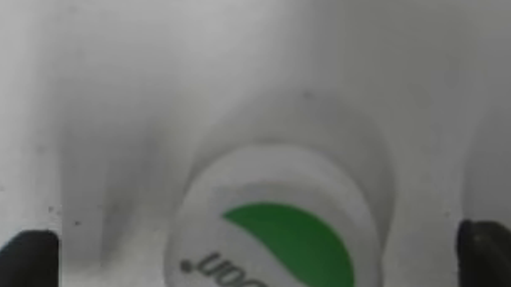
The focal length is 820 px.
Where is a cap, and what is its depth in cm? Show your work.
Position in the image: (273, 252)
Endpoints: (166, 258), (379, 258)
Size in the image = 379 - 166 = 213 px
Physical size ~ 2.9 cm
Distance from the camera = focal length * physical size / size in the image = 820 * 2.9 / 213 = 11.2 cm
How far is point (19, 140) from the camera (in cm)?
12.3
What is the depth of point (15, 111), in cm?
12.2
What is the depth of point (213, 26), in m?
0.114
